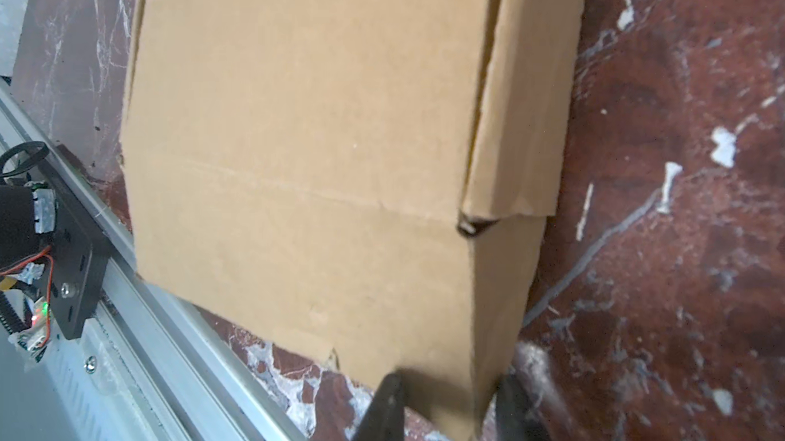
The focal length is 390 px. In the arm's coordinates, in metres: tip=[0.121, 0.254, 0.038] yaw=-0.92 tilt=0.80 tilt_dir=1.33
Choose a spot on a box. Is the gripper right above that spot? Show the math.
Box: pixel (314, 63)
Where the gripper would land: (454, 383)
Error right in the image ≈ -0.025 m
Error up in the image ≈ 0.077 m
Image right, in the arm's axes = (cos(yaw), sin(yaw)) = (cos(-0.92), sin(-0.92)) = (0.606, -0.796)
Image up, in the arm's axes = (-sin(yaw), cos(yaw)) = (0.796, 0.606)
Move = error right × image right + error up × image up = -0.025 × (0.606, -0.796) + 0.077 × (0.796, 0.606) = (0.046, 0.067) m
New position = tip + move = (0.121, 0.254) + (0.046, 0.067) = (0.167, 0.321) m
Distance to move = √(0.046² + 0.067²) = 0.081 m
Lined up (within 0.02 m)? 0.081 ≥ 0.02, so no
